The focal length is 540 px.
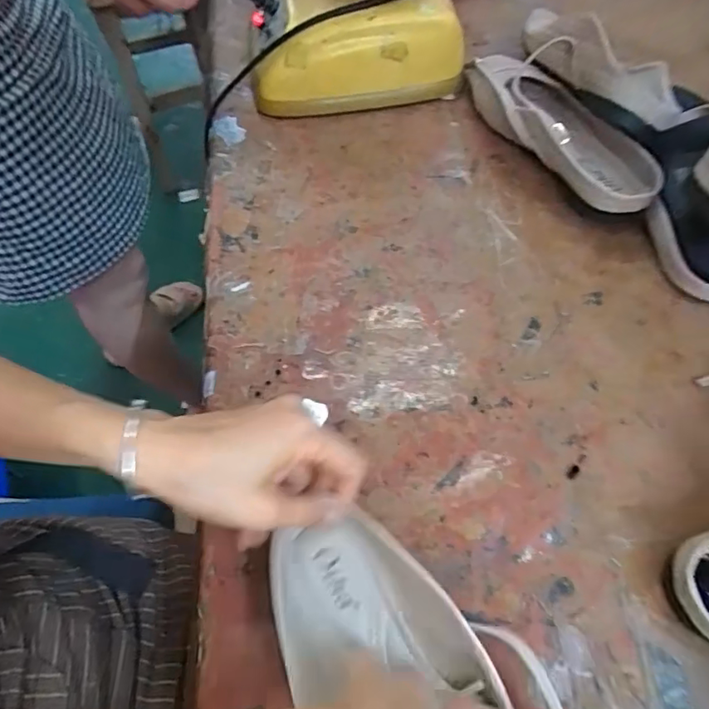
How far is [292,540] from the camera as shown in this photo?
1.037ft

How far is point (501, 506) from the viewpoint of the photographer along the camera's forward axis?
340 mm

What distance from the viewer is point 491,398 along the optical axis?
381 millimetres

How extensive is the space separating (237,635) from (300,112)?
47.2 cm

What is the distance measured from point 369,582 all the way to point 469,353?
0.585 feet

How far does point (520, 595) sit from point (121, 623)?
26.1 centimetres

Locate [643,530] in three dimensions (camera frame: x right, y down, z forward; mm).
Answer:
(182, 110, 337)

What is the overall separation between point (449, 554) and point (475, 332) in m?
0.165

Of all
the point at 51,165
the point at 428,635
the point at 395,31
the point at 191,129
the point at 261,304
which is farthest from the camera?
the point at 191,129

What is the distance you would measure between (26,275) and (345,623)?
55.8 centimetres

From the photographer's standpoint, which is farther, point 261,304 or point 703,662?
point 261,304

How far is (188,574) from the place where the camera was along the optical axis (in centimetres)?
40.4

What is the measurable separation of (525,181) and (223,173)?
0.282 m

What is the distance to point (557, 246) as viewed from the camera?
0.457m

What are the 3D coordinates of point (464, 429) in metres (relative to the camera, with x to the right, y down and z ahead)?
(0.076, 0.052, 0.370)

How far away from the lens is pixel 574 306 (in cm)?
42.2

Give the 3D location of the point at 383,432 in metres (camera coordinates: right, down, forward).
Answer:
(0.020, 0.054, 0.369)

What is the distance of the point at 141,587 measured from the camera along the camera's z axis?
0.384 meters

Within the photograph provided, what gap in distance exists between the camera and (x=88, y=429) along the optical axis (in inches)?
10.99

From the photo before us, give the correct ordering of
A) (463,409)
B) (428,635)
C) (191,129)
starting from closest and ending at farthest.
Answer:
(428,635), (463,409), (191,129)

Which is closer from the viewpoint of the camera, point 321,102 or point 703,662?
point 703,662

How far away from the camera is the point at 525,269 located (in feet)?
1.454

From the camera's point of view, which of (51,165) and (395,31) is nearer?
(395,31)
